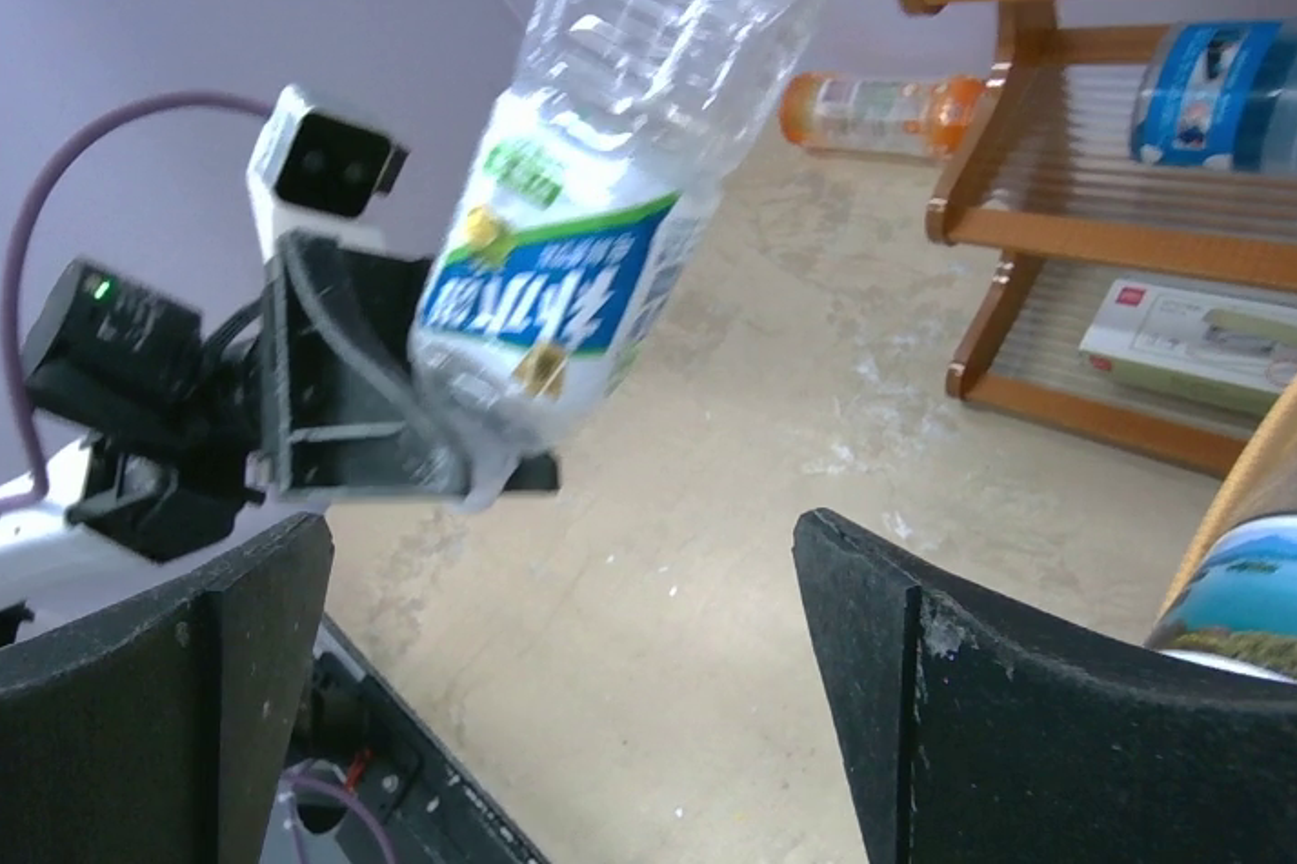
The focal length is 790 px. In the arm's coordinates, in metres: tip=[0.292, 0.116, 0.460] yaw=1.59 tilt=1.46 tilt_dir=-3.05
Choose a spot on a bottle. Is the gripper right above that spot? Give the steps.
Bottle: at (632, 110)
Where the gripper would land: (1005, 782)
Error right in the picture ~ 0.023 m (measured parallel to the ground, though from here the point appears left of the landing spot)
Error up in the picture ~ 0.104 m
Picture right, in the arm's axes = (cos(yaw), sin(yaw)) = (cos(1.59), sin(1.59)) = (-0.019, 1.000)
Picture up, in the arm's axes = (-sin(yaw), cos(yaw)) = (-1.000, -0.019)
Move = error right * picture right + error up * picture up = 0.023 * (-0.019, 1.000) + 0.104 * (-1.000, -0.019) = (-0.104, 0.021) m
Target = tip + move = (0.292, 0.116) + (-0.104, 0.021) = (0.188, 0.137) m
Distance to move = sqrt((-0.104)**2 + 0.021**2) = 0.106 m
Lined up (within 0.02 m)? 0.106 >= 0.02, so no
